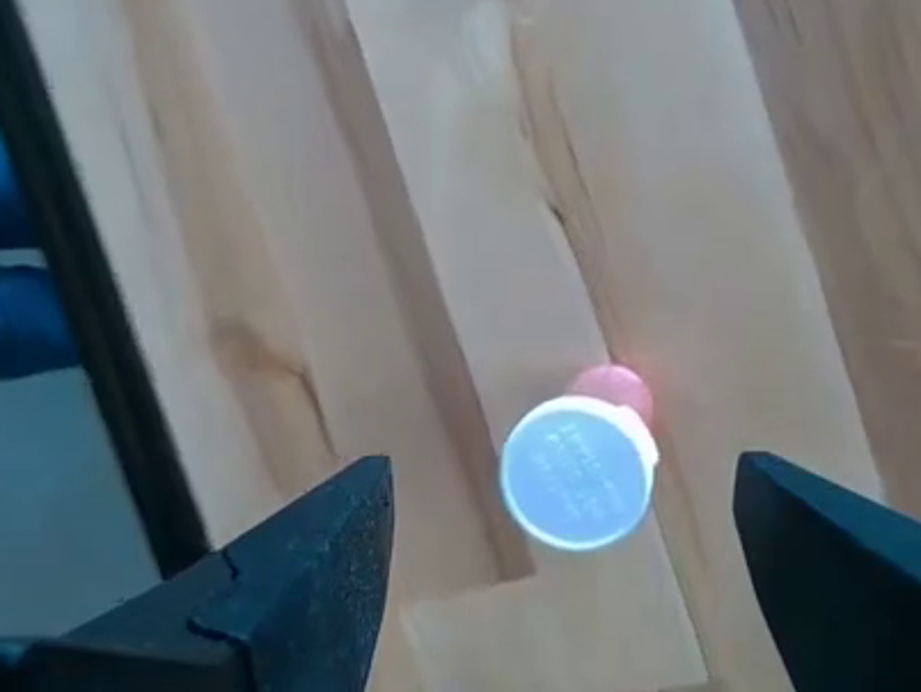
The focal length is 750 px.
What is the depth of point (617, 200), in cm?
18.1
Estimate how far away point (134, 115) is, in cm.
21.0
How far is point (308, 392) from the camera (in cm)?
20.9
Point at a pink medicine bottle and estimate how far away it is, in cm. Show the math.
Position in the image: (576, 475)
Edge pixels: (502, 458), (656, 458)
Apparent size = 656 - 502 = 154 px
Actual size ≈ 2.6 cm
Depth = focal length × actual size / apparent size = 750 × 2.6 / 154 = 12.7 cm
